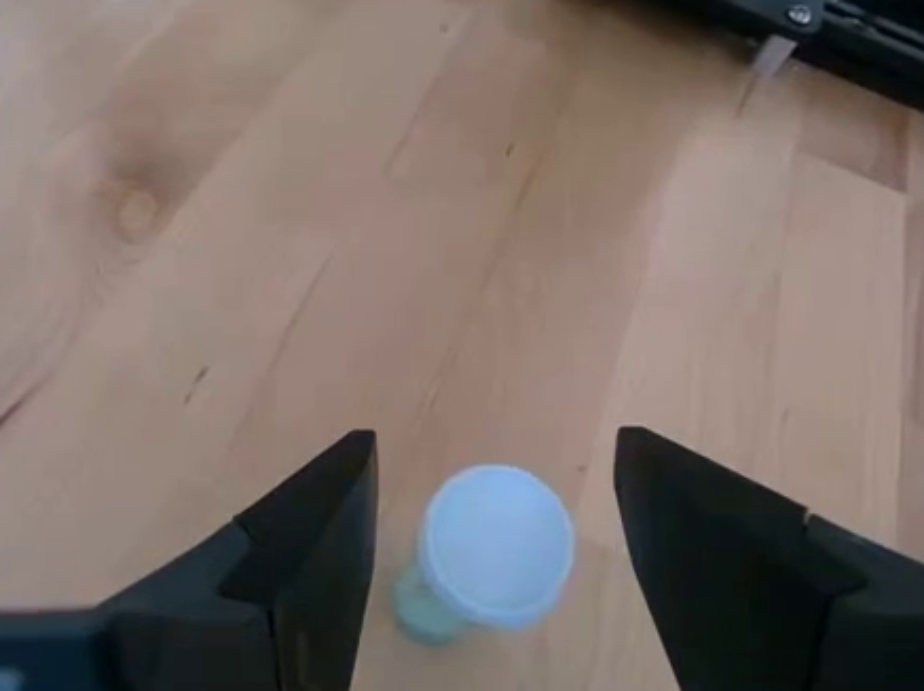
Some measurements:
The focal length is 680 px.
Prompt: What left/right and up/down correction puts the white cap dead ahead of the jaws? Answer in millimetres. No need to be exact. Return JSON. Positive means right and up.
Response: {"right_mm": 0, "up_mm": -15}

